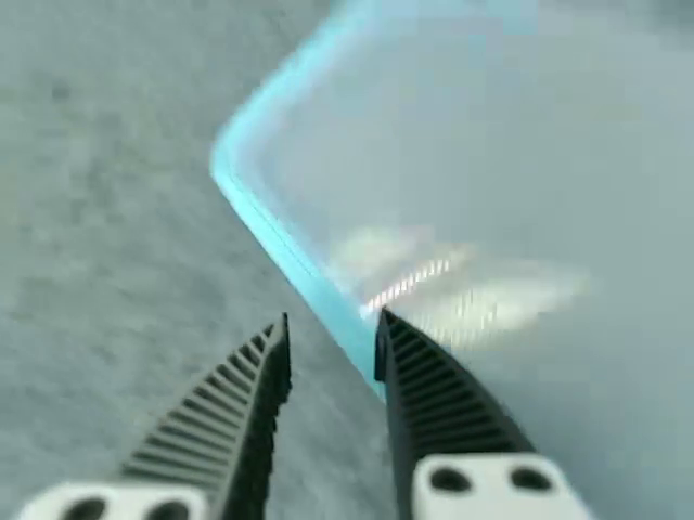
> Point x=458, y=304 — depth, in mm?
169 millimeters.
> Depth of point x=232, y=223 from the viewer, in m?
0.215 meters.
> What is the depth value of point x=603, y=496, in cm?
14.4 centimeters.
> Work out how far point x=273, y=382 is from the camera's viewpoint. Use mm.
104 millimeters.
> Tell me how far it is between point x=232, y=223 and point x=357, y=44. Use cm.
10.0 centimeters.
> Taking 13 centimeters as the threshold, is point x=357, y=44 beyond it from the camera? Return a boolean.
True
